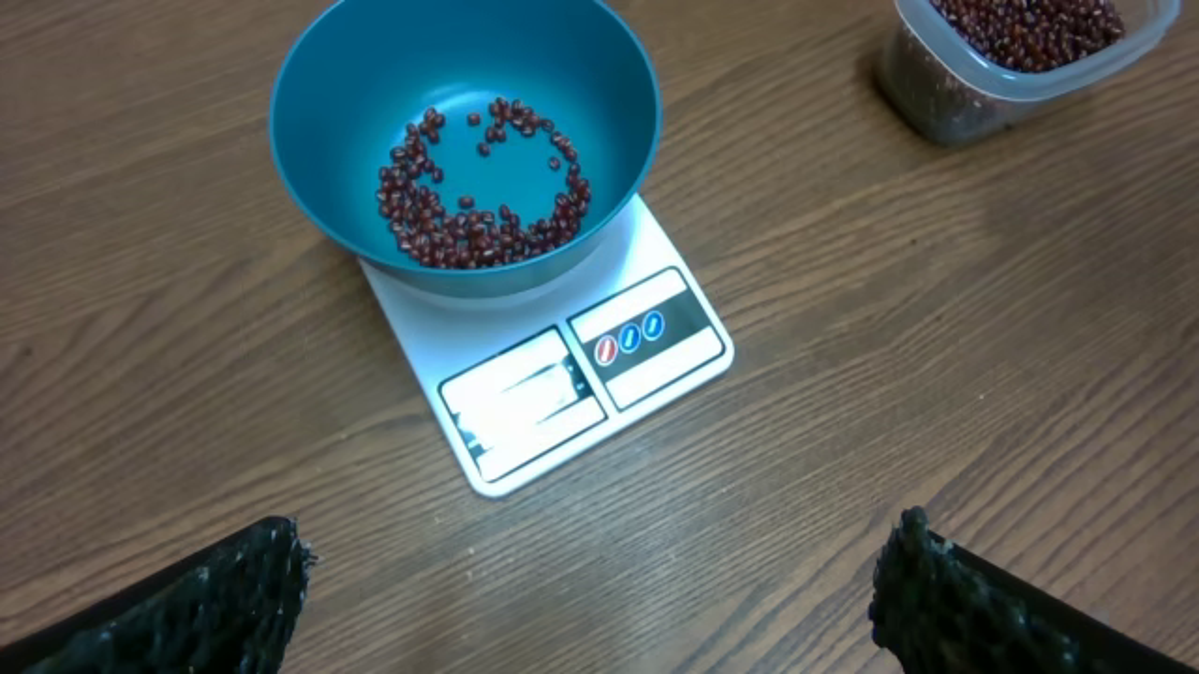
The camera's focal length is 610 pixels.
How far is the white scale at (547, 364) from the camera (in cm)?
32.0
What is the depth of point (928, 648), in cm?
8.6
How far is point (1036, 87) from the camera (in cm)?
32.6
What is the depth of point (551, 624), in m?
0.285
